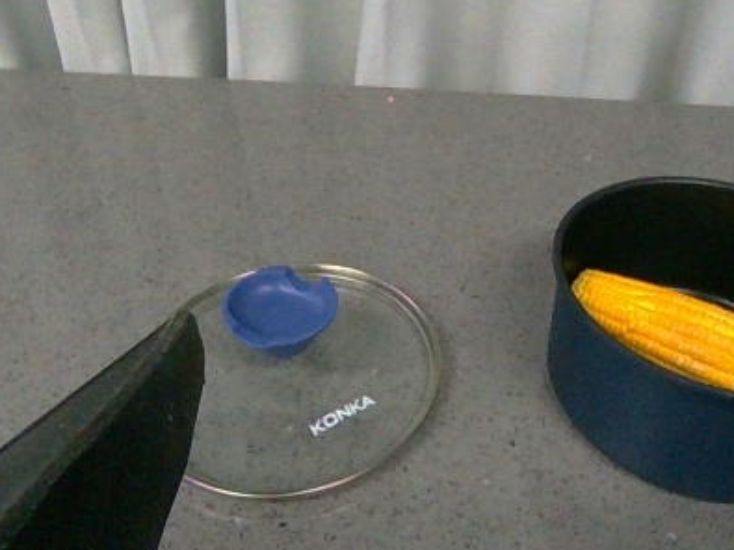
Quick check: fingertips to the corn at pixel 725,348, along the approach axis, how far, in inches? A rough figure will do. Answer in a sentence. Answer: For the fingertips to be even with the corn at pixel 725,348, the arm must advance 8 in.
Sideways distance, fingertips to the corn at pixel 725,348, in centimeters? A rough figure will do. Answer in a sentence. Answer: Measured left/right from the fingertips, the corn at pixel 725,348 sits 14 cm right.
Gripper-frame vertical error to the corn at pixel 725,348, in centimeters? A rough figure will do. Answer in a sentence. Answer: The up/down move of the end effector in its own frame that lines it up with the corn at pixel 725,348 is 18 cm down.
